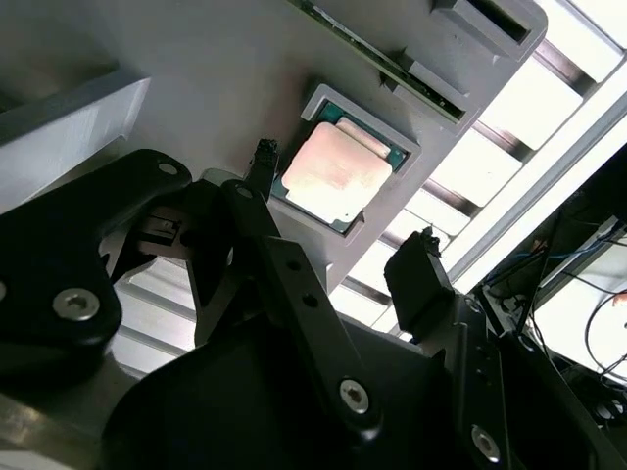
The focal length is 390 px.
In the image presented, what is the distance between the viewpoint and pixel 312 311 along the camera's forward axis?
76mm

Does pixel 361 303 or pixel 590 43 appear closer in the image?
pixel 590 43

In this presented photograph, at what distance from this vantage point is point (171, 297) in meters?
0.257

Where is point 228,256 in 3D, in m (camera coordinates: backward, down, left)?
(-0.105, 0.006, 0.022)

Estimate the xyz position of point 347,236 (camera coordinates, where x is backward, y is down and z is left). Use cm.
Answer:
(-20.7, 0.2, -1.9)

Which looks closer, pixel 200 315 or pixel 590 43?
pixel 200 315

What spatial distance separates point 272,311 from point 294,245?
2.0 centimetres

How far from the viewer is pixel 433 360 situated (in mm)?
90

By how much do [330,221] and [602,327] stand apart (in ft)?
4.723

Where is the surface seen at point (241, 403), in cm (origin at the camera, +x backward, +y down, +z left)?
(-6.1, 2.7, 1.1)

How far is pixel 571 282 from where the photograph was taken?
1.150 meters

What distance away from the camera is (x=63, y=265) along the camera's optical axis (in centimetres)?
6.5

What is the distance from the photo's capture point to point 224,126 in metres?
0.190

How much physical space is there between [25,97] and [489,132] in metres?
0.228

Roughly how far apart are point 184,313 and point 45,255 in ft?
0.694

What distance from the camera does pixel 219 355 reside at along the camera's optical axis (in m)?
0.067

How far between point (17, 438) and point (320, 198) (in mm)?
155

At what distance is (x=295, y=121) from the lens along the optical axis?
188mm

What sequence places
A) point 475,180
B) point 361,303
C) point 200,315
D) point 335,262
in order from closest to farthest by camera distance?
1. point 200,315
2. point 475,180
3. point 335,262
4. point 361,303

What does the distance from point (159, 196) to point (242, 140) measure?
106mm

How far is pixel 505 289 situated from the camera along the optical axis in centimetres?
129.0

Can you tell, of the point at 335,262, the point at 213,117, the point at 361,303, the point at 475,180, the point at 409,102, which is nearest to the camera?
the point at 409,102

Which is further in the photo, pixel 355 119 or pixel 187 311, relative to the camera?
pixel 187 311
